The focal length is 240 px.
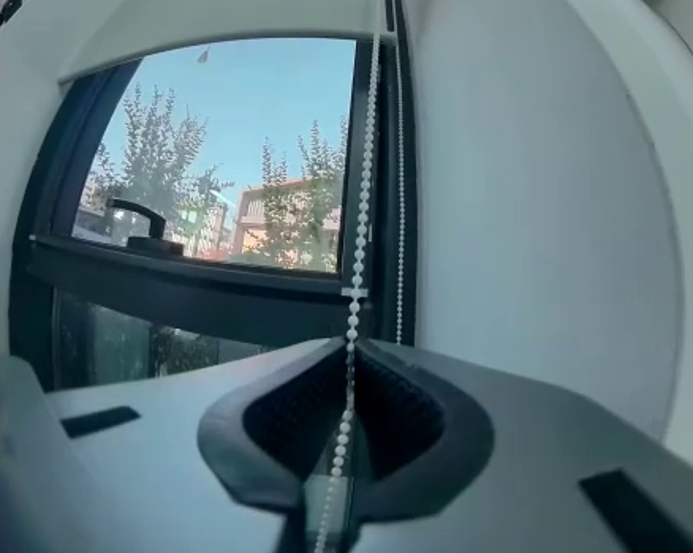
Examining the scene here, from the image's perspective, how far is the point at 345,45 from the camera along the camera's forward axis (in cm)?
31.4

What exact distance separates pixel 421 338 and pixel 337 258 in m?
0.153

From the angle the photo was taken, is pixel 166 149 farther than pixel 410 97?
Yes

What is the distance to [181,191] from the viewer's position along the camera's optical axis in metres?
0.333

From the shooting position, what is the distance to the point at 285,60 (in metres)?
0.317

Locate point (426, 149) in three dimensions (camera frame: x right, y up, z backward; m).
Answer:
(0.088, 0.136, -0.227)

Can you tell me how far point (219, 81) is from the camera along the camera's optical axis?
12.53 inches

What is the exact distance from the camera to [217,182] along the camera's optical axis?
0.334 meters

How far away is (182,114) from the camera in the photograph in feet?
1.064

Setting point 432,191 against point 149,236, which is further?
point 149,236

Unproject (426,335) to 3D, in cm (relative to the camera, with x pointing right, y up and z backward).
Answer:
(7.6, -5.9, -22.8)

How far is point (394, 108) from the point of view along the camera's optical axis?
264 millimetres

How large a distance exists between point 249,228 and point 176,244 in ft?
0.431

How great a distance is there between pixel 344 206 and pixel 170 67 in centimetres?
49.5

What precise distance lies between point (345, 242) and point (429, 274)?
11.2 centimetres

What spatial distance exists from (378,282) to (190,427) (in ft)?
0.797

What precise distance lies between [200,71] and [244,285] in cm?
42.9

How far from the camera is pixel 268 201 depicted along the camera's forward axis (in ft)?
1.091

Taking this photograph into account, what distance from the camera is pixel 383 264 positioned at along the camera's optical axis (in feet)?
0.879

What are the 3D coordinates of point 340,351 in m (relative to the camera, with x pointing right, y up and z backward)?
(-0.002, -0.033, -0.105)
